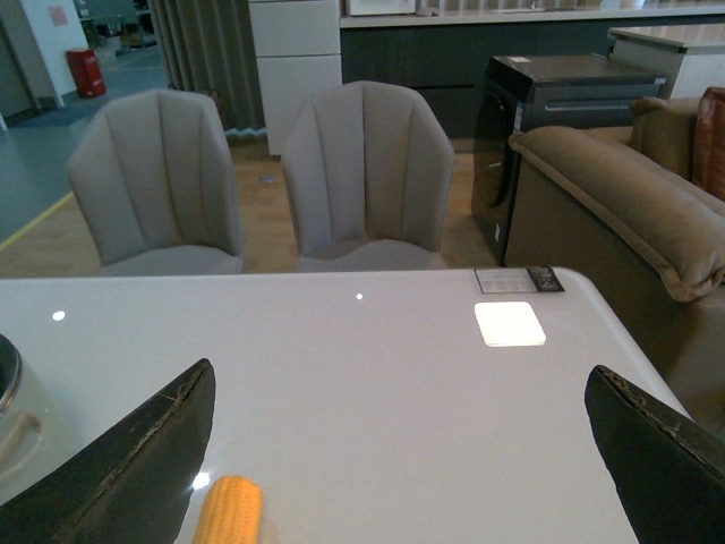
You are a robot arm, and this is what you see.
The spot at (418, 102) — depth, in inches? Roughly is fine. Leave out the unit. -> 44
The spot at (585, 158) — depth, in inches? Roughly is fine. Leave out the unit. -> 50
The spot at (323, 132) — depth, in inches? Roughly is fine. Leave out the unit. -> 45
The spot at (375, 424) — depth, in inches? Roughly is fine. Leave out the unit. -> 21
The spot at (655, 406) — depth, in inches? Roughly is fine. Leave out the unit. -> 3
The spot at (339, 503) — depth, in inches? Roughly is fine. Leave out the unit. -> 17
